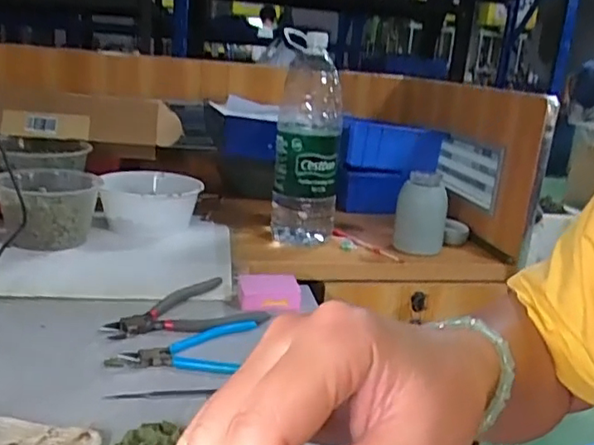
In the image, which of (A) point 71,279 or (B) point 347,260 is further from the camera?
(B) point 347,260

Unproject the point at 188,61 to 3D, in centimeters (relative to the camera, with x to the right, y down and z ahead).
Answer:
(-24.4, -36.2, 128.9)

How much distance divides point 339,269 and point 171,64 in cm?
70.6

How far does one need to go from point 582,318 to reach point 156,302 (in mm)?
505

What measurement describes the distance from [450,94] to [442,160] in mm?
132

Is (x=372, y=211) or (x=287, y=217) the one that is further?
(x=372, y=211)

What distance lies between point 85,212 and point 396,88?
2.633ft

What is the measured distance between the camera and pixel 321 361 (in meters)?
0.174

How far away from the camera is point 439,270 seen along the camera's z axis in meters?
0.905

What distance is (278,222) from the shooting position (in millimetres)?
951

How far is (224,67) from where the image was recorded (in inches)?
54.86

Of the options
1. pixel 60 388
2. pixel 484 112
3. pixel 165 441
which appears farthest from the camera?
pixel 484 112

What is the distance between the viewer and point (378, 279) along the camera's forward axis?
87.6cm

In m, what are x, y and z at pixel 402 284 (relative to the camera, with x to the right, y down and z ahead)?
(0.161, 0.096, 0.879)

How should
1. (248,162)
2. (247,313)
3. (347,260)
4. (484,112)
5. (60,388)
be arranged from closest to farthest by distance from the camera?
(60,388)
(247,313)
(347,260)
(484,112)
(248,162)

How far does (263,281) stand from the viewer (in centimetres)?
71.8

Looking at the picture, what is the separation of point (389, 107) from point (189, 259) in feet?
2.405

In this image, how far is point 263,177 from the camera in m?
1.159

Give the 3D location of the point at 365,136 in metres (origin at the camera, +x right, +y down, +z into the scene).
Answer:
(0.128, -0.162, 1.071)

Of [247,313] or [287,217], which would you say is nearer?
[247,313]

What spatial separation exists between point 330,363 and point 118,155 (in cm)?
96.0

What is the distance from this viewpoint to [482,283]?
0.902 m

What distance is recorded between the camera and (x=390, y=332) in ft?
0.627
